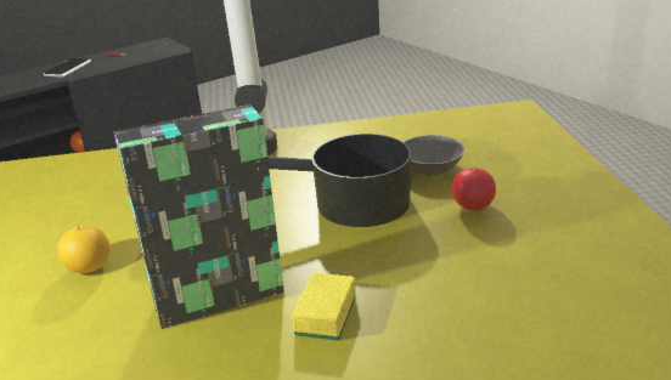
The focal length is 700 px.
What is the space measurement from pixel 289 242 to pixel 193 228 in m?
0.25

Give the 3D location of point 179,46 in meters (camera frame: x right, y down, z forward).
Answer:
(-0.504, -0.464, 2.299)

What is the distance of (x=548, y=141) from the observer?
1.41 meters

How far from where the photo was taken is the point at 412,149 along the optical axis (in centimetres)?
137.1

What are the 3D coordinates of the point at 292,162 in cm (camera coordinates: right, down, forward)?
(-7.2, -4.7, 118.8)

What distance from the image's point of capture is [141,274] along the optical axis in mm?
1102

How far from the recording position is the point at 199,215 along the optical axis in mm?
930

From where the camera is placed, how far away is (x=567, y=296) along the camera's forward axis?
981 mm

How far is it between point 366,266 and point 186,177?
324 millimetres

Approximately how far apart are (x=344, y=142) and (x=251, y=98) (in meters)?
0.22

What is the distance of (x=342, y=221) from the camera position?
3.882 feet

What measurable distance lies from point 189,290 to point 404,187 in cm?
40.1

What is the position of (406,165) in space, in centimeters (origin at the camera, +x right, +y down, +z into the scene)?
(11.9, -4.0, 116.7)

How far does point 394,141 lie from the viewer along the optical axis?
49.25 inches

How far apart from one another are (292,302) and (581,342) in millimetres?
399

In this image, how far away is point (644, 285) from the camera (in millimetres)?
990

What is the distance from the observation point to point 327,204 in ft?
3.89
